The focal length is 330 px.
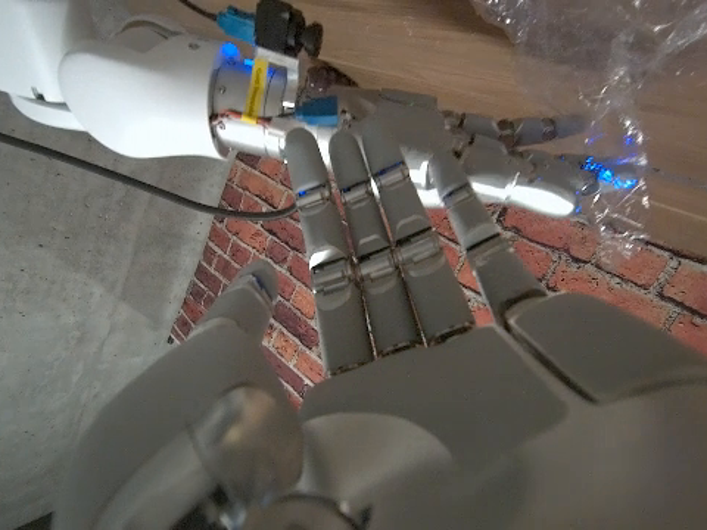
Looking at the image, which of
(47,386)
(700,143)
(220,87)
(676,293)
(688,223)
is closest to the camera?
(220,87)

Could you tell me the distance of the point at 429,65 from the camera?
0.378 metres

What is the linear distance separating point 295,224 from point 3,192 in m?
0.659

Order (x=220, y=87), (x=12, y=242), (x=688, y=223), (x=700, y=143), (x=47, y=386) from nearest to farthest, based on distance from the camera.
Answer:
(x=220, y=87) < (x=700, y=143) < (x=688, y=223) < (x=12, y=242) < (x=47, y=386)

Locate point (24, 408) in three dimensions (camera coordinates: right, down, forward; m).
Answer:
(-0.982, 0.394, 0.961)

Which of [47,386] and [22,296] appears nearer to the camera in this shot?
[22,296]

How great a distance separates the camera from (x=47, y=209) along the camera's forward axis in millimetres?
817

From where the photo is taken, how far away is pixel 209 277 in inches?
43.70

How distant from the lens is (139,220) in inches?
39.36

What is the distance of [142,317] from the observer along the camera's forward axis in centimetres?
113.5

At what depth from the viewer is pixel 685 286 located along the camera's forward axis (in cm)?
54.8

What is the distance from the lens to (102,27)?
2.530 feet

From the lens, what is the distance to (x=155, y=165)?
3.186ft

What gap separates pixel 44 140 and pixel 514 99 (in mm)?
984

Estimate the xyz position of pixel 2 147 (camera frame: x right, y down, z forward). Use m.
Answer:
(-0.766, -0.234, 0.714)

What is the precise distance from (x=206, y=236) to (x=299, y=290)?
488 millimetres

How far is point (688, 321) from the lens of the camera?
1.785 feet

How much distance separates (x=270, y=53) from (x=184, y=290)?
46.38 inches

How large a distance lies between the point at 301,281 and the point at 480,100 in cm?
63.2

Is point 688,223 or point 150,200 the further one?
point 150,200

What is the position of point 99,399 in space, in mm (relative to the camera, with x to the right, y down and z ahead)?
(-896, 437, 1138)

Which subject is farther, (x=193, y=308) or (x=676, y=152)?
(x=193, y=308)

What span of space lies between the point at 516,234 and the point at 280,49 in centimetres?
59.9
